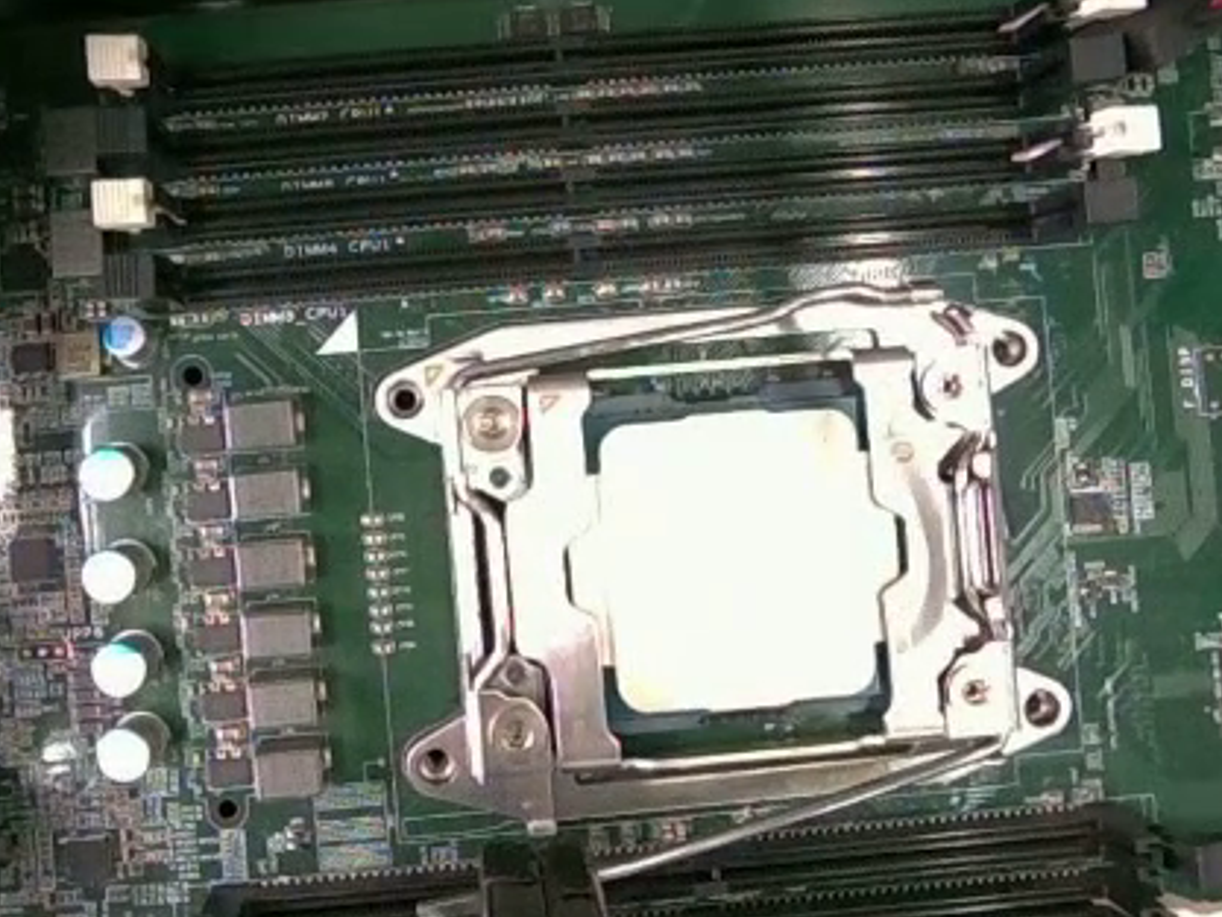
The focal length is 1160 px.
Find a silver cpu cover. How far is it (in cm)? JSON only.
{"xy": [783, 549], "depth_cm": 17.1}
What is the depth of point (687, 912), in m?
0.174
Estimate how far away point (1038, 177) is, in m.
0.176
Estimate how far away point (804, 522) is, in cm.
17.1
